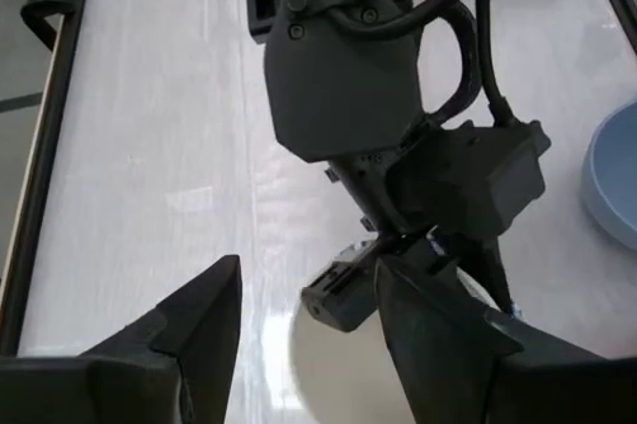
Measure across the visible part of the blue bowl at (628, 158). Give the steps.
Actual size ≈ 12.2 cm
Edges: (627, 106), (627, 245)
Size in pixels = 245 − 106 = 139 px
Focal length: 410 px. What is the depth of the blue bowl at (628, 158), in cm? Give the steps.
Distance from the camera = focal length × actual size ÷ size in pixels = 410 × 12.2 ÷ 139 = 36.0 cm
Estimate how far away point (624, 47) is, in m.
0.45
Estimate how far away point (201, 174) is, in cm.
51.1
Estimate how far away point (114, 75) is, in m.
0.61
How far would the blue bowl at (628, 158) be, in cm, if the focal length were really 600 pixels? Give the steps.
Distance from the camera = focal length × actual size ÷ size in pixels = 600 × 12.2 ÷ 139 = 52.7 cm
